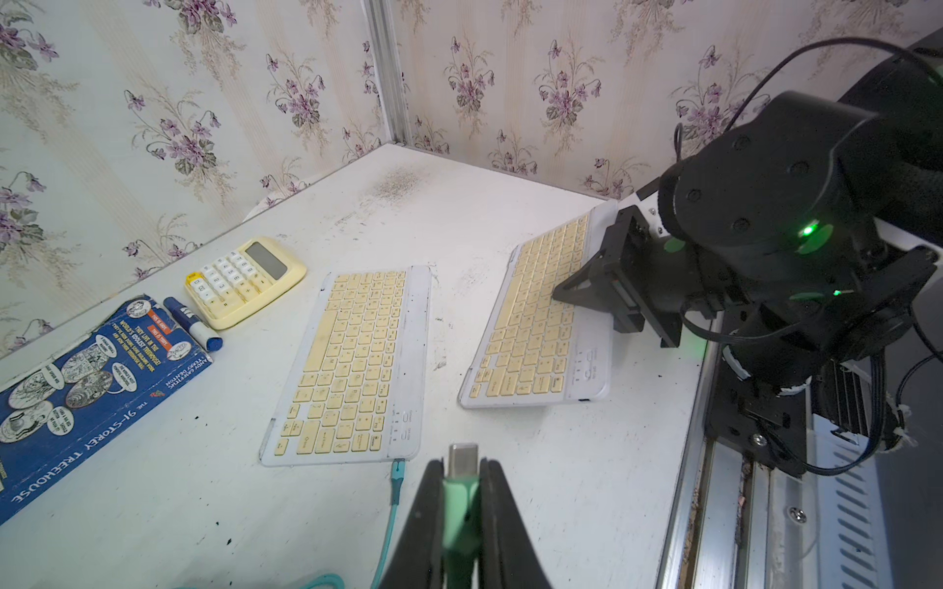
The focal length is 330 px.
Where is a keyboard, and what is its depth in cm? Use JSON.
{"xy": [348, 414], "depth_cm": 32.4}
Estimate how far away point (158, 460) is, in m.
0.308
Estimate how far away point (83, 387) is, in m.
0.334
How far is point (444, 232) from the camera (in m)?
0.523
